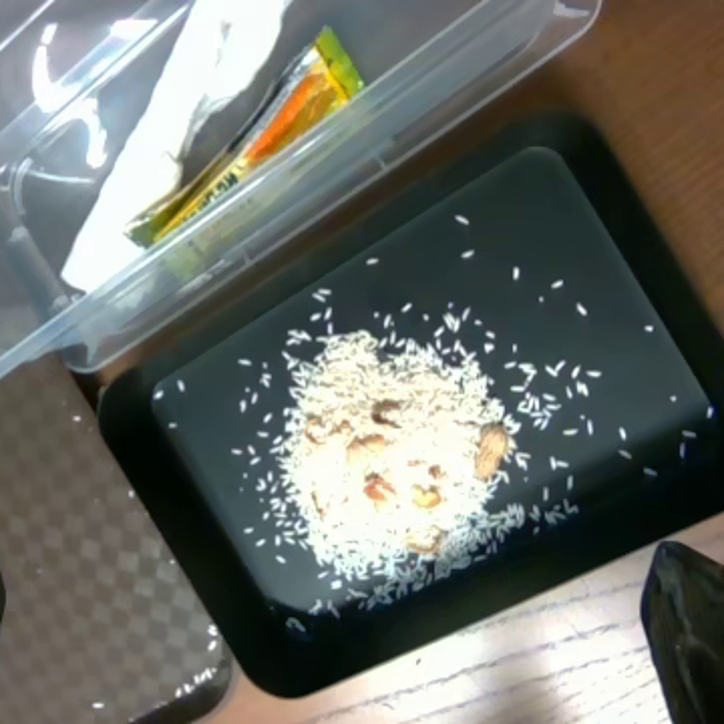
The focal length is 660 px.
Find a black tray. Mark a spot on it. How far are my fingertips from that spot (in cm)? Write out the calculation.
Where the fingertips would meet: pixel (312, 598), depth ≈ 9.5 cm
Black tray: pixel (531, 202), depth ≈ 30.6 cm
Ahead = object depth - fingertip depth = 30.6 - 9.5 = 21.1 cm
Right of the fingertips ≈ 10.3 cm
Down from the fingertips ≈ -10.9 cm
Distance = √(ahead² + right² + down²) = √(21.1² + 10.3² + (-10.9)²) = 25.9 cm
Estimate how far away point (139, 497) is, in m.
0.347
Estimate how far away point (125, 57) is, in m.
0.335
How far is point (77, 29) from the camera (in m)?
0.310
